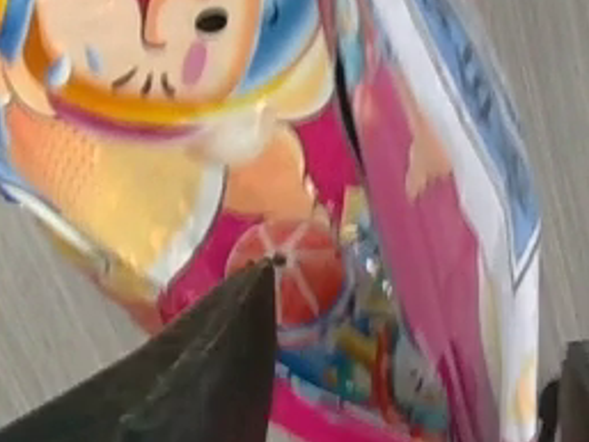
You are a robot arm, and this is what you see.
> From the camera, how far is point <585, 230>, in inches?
Point <585, 230> sits about 19.8 inches away.
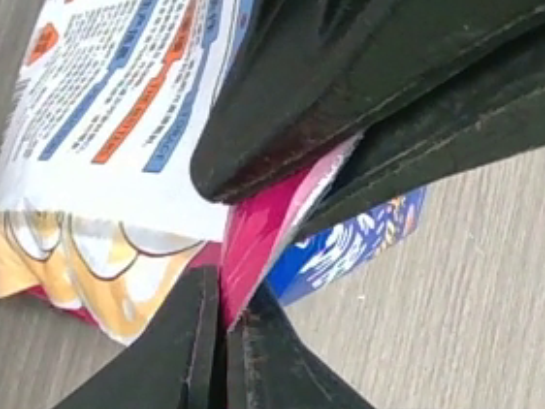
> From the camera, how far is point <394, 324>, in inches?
Point <394, 324> sits about 17.5 inches away.
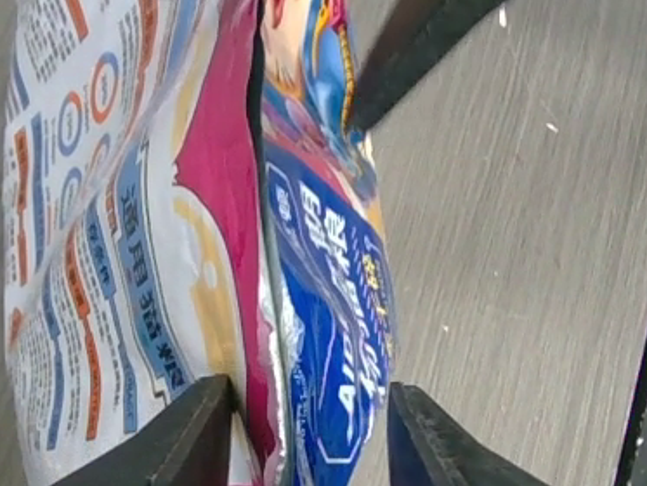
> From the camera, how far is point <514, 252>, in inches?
Point <514, 252> sits about 18.9 inches away.
